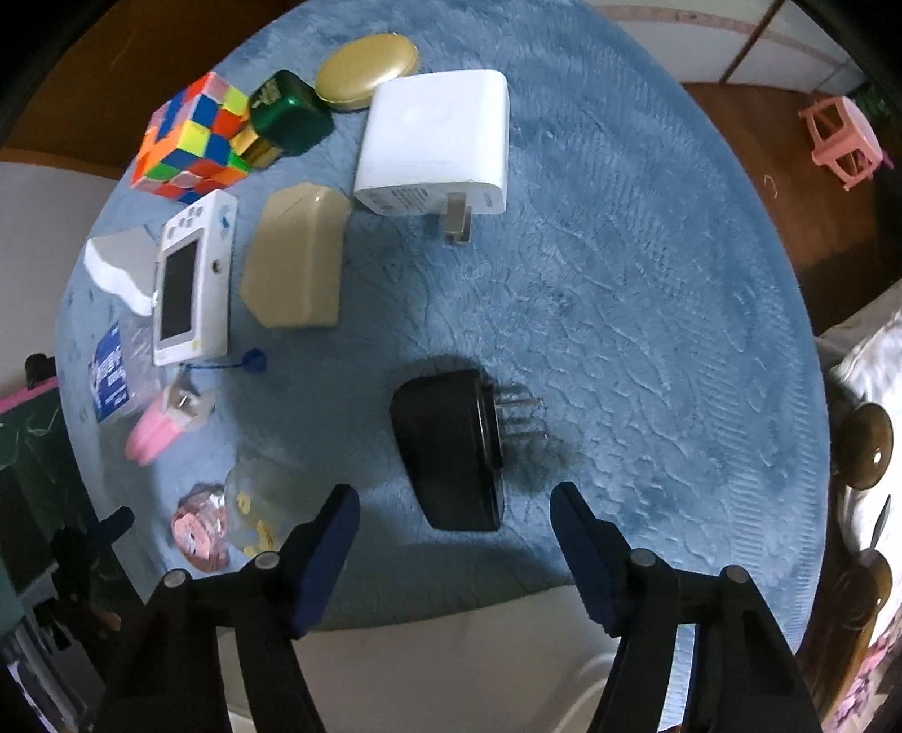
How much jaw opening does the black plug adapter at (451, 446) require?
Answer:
35 mm
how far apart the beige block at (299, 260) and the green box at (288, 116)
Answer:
72 mm
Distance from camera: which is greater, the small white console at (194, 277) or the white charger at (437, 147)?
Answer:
the small white console
